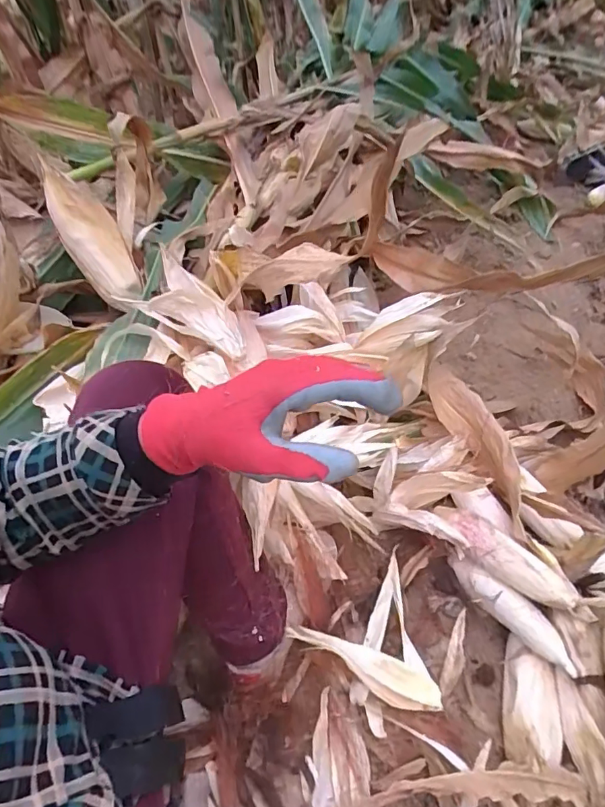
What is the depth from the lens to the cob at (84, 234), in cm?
81.3
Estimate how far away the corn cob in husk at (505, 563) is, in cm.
69.2
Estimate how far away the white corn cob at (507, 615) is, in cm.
67.5
